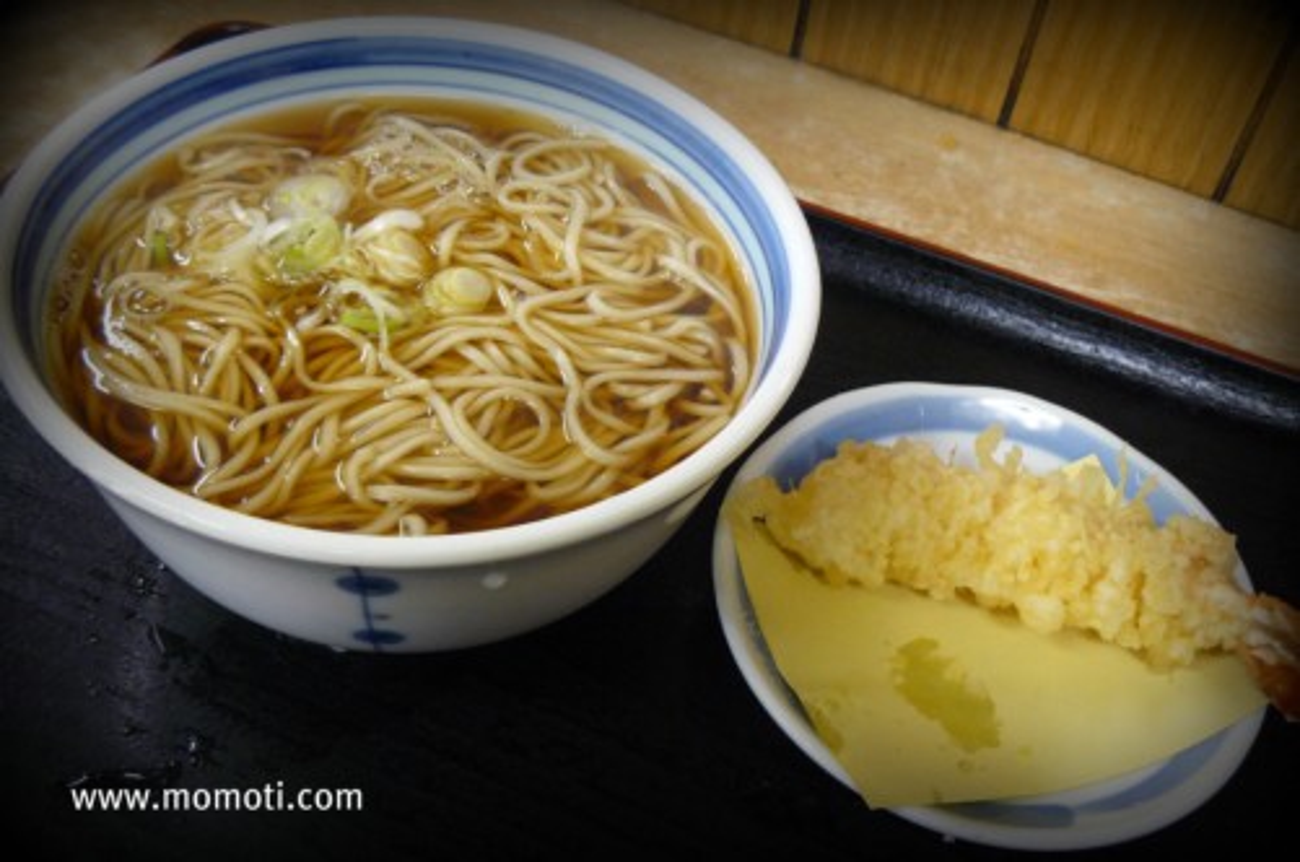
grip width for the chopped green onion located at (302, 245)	0.7 inches
